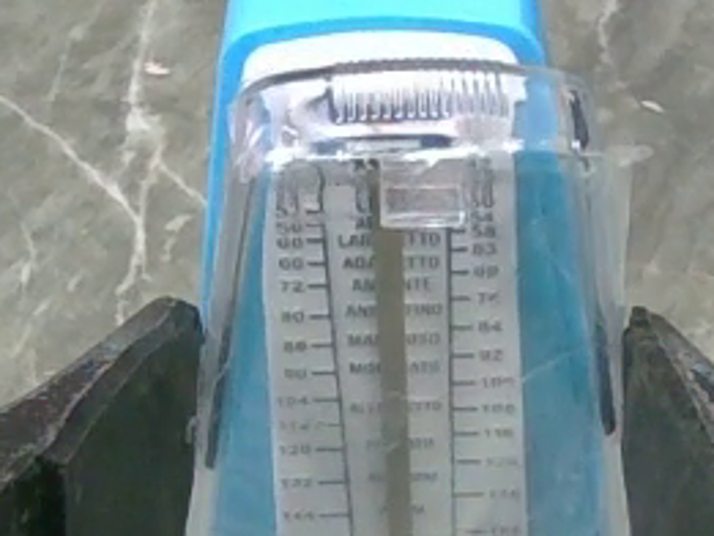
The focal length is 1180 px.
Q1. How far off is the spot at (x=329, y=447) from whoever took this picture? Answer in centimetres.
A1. 12.5

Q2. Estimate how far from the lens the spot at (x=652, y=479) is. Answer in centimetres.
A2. 11.4

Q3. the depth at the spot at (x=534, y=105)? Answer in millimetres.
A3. 117

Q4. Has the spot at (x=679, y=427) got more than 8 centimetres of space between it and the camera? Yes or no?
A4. Yes

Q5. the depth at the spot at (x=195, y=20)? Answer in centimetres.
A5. 47.8

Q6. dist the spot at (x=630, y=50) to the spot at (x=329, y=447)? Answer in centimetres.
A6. 35.9

